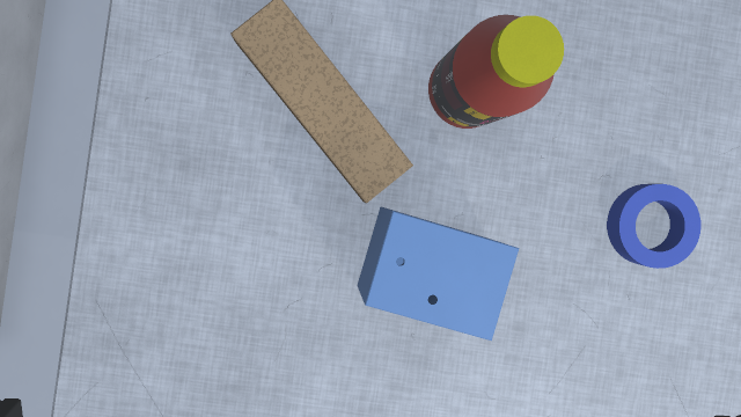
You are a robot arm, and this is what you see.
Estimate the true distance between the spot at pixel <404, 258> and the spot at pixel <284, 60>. 0.14 m
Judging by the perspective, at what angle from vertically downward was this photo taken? 5°
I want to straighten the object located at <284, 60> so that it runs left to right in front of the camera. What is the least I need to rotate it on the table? 51°
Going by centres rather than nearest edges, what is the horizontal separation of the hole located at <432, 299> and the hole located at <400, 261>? 0.03 m
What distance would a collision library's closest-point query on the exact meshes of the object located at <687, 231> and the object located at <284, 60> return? 0.13 m
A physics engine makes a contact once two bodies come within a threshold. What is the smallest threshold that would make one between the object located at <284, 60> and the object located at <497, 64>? 0.04 m
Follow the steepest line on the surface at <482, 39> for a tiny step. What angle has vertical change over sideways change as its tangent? 66°
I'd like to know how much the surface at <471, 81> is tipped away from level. 66°
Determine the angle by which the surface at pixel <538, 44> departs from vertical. 90°
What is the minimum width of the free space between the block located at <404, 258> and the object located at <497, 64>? 0.06 m
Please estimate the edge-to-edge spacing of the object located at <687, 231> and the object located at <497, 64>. 0.09 m
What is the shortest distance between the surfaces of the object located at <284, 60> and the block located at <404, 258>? 0.01 m
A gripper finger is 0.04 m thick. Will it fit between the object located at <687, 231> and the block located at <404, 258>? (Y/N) Y
